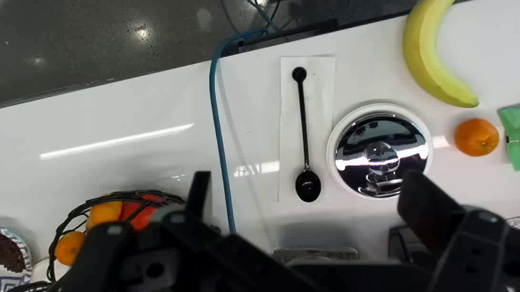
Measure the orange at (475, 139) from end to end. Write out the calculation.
Physical size ≈ 5.2 cm
Edge pixels: (474, 118), (477, 156)
Size in pixels = sqrt((477 - 474)^2 + (156 - 118)^2) = 38 px
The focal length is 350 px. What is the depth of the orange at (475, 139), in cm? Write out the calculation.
Depth = focal length * physical size / size in pixels = 350 * 5.2 / 38 = 47.9 cm
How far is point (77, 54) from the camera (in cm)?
147.5
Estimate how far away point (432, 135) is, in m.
0.512
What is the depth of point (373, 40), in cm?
49.2
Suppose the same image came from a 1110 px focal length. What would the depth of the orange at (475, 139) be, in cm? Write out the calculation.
Depth = focal length * physical size / size in pixels = 1110 * 5.2 / 38 = 151.9 cm
